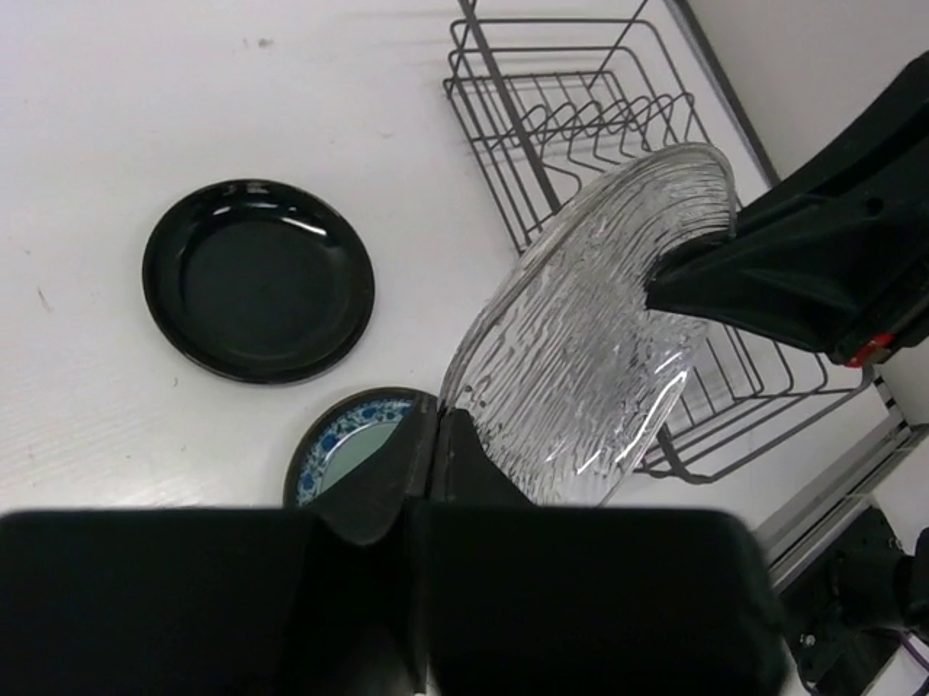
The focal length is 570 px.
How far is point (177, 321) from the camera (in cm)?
35.6
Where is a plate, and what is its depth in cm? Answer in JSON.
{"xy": [259, 276], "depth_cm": 39.6}
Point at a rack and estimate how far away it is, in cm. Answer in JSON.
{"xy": [559, 100], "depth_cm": 57.8}
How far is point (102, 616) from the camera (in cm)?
3.1
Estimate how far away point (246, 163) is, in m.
0.42
